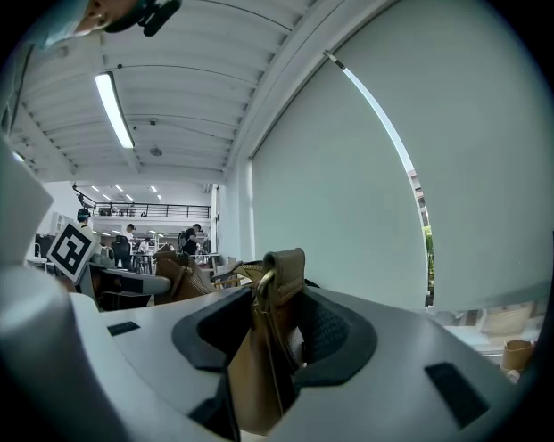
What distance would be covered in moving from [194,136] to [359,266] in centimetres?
263.7

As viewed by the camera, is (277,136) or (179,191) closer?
(277,136)

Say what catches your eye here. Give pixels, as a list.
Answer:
- brass ring (261, 282)

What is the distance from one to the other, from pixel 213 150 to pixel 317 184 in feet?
7.196

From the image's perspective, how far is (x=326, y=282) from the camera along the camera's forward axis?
0.804m

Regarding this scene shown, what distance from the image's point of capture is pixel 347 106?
2.060 feet

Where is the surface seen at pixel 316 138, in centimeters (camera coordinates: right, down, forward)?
(29.4, -61.8, 88.2)

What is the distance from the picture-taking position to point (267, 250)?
1.520 meters

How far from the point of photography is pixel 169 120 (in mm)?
1303

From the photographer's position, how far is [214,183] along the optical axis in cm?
283.4

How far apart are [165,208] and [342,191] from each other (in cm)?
570.0

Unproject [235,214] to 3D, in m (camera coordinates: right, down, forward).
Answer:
(-0.654, -0.104, 2.028)

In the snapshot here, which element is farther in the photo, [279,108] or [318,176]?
[279,108]

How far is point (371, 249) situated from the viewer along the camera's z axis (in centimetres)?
57.7

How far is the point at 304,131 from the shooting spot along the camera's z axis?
984 mm

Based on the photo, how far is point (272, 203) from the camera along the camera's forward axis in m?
1.433

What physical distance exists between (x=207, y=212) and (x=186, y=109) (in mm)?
3773

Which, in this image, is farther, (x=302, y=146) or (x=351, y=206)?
(x=302, y=146)
